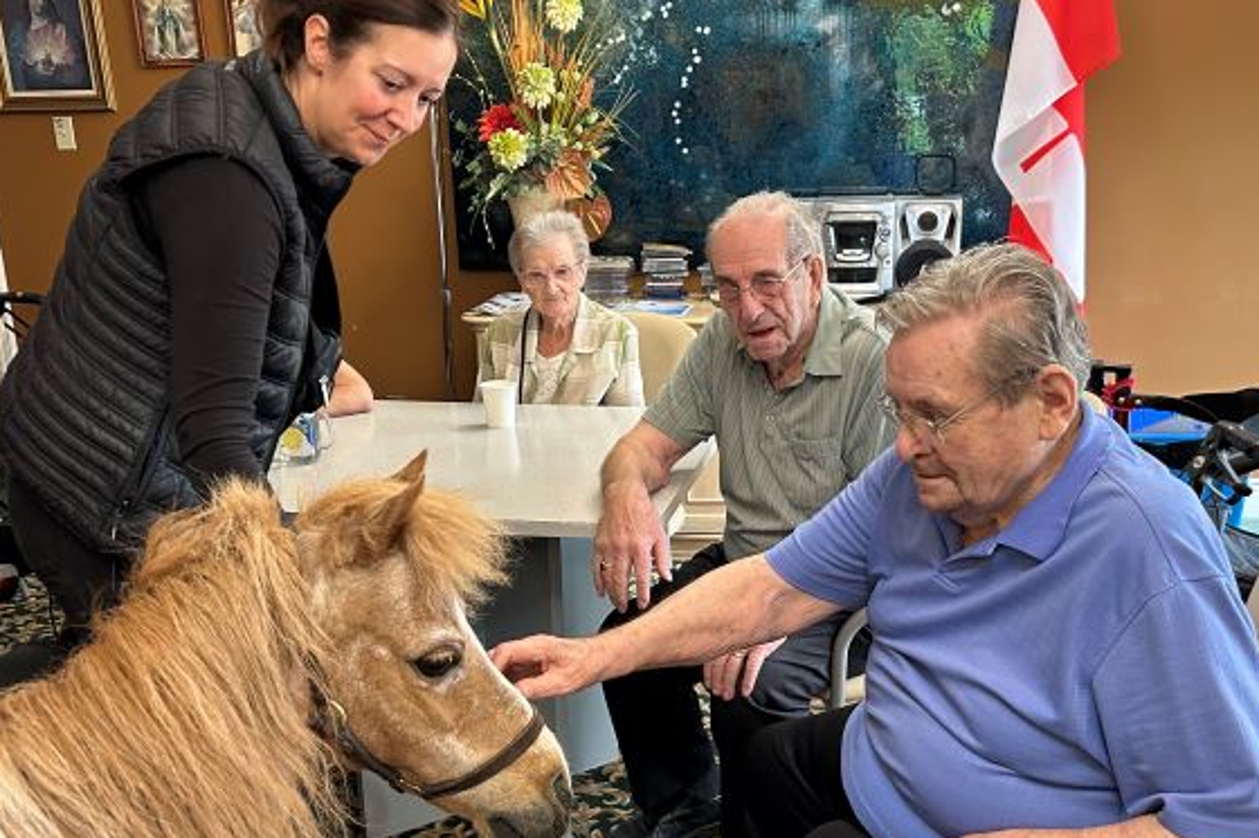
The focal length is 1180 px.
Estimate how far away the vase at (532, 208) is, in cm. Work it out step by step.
Edge pixels: (513, 223), (561, 202)
Real size: about 19.2 cm
Size in the image = sqrt((561 - 513)^2 + (223 - 202)^2) = 52 px
Depth = focal length * real size / size in the image = 1180 * 19.2 / 52 = 435.7 cm
